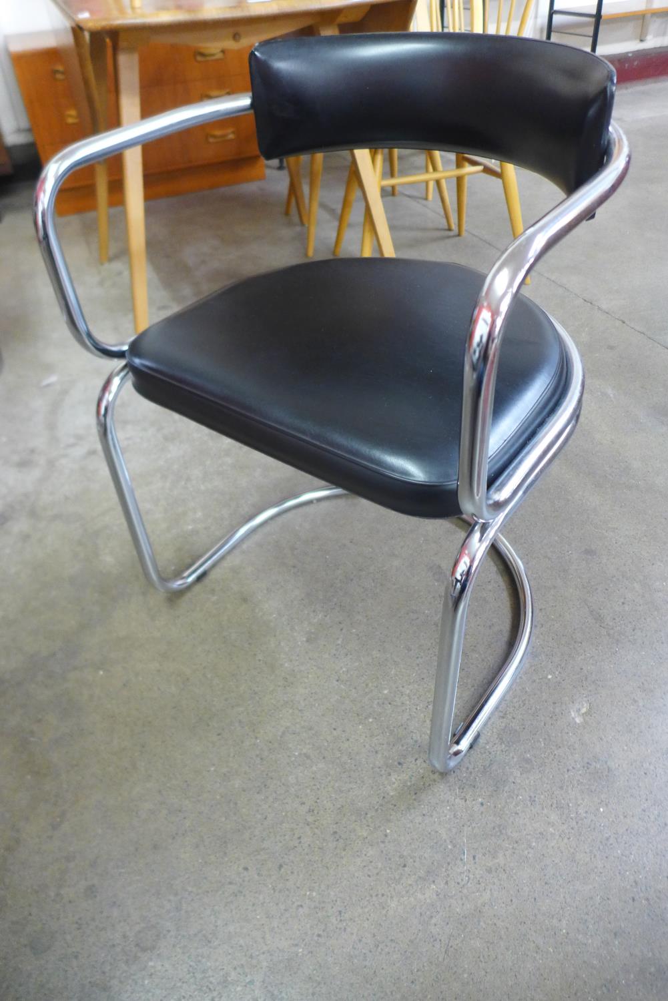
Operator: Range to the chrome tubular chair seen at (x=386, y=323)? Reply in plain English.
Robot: Roughly 107.0 cm.
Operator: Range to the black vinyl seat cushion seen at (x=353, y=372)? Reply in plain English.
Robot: Roughly 99.6 cm.
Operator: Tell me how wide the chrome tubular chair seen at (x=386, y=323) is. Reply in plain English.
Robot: About 57.4 cm across.
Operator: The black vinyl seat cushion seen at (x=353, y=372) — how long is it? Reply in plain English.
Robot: It's about 47.1 cm long.
